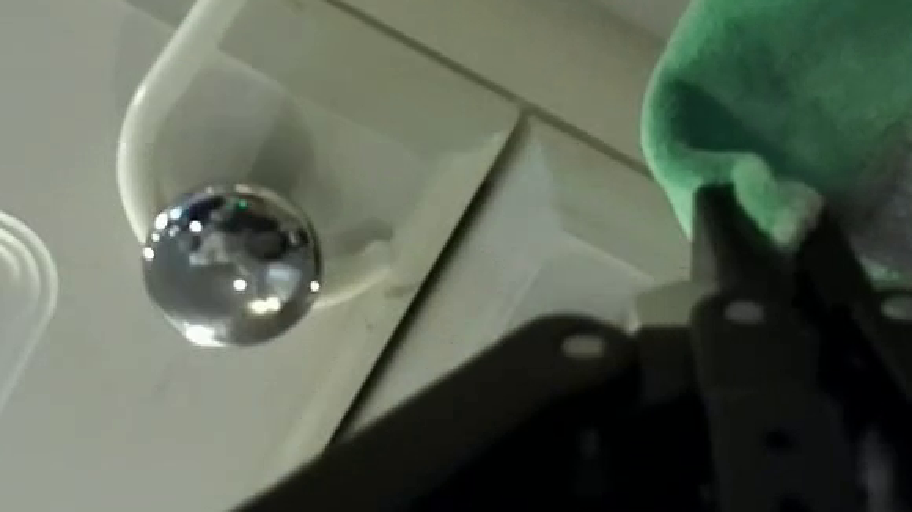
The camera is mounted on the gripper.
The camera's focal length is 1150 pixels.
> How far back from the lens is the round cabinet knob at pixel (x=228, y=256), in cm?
around 21.0 cm
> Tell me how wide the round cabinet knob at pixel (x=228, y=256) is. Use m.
around 0.031 m
